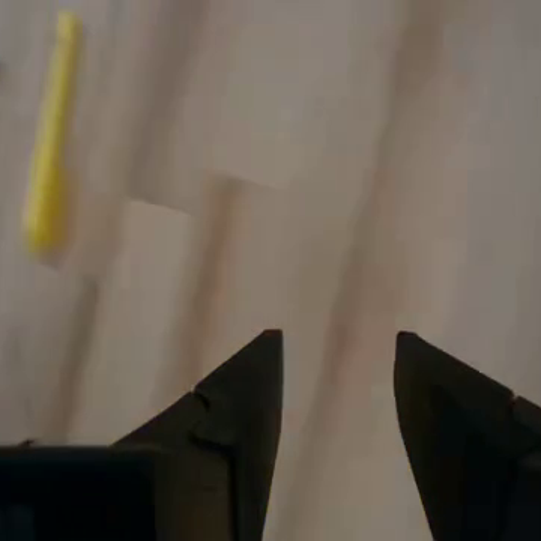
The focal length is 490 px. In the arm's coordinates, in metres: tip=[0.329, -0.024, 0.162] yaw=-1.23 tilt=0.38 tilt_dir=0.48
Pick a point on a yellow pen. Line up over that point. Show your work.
Yellow pen: at (44, 223)
Spot straight below the gripper: (337, 316)
Error right in the image ~ -0.169 m
Error up in the image ~ 0.054 m
Image right, in the arm's axes = (cos(yaw), sin(yaw)) = (cos(-1.23), sin(-1.23)) = (0.334, -0.942)
Image up, in the arm's axes = (-sin(yaw), cos(yaw)) = (0.942, 0.334)
Move = error right * image right + error up * image up = -0.169 * (0.334, -0.942) + 0.054 * (0.942, 0.334) = (-0.006, 0.177) m
Goal = tip + move = (0.329, -0.024) + (-0.006, 0.177) = (0.323, 0.153) m
Distance to move = sqrt((-0.006)**2 + 0.177**2) = 0.177 m
Lined up already (within 0.02 m)? 0.177 >= 0.02, so no
